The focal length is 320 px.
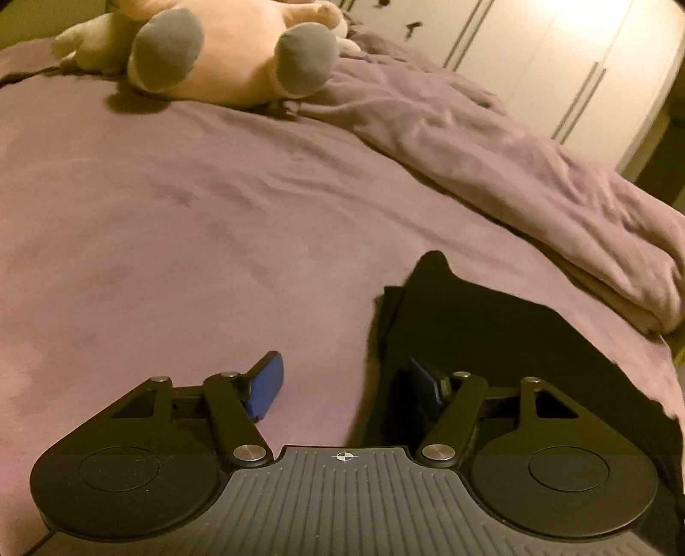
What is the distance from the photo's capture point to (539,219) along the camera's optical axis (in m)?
0.421

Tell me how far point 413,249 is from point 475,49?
6.286 feet

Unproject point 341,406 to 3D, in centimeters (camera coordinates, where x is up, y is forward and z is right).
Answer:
(-6.3, 15.6, -0.1)

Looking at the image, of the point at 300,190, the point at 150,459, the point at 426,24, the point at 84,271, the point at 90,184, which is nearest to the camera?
the point at 150,459

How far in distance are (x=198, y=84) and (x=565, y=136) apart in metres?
2.032

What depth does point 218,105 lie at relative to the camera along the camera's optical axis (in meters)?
0.385

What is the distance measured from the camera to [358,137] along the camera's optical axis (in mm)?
454

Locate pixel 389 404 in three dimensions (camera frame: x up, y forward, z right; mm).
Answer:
(-61, 153, 23)

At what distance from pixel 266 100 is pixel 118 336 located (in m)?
0.432

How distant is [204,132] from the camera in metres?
0.308

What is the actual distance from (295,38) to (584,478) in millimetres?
468

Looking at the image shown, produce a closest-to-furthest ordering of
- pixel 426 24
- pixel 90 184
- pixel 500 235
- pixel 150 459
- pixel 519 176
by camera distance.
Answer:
pixel 150 459
pixel 90 184
pixel 500 235
pixel 519 176
pixel 426 24

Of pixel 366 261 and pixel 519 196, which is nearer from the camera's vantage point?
pixel 366 261

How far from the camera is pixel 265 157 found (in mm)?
309

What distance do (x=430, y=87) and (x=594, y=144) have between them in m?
1.736

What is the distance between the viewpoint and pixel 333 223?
0.867 ft

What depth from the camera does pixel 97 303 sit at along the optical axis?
13.4cm

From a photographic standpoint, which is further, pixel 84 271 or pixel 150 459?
pixel 84 271

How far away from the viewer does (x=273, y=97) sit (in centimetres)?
42.7

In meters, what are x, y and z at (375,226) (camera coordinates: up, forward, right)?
(0.051, 0.282, 0.029)

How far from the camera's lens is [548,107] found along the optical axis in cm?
142.5

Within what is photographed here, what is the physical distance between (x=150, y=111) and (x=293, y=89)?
197mm

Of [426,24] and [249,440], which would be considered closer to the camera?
[249,440]
